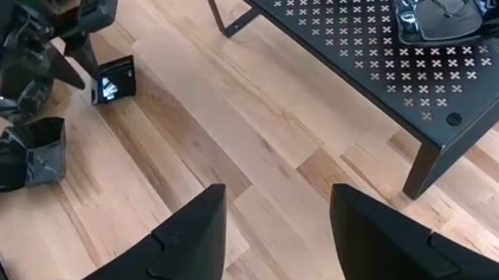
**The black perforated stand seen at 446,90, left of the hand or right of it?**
right

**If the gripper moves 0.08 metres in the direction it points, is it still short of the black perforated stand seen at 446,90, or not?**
Yes.

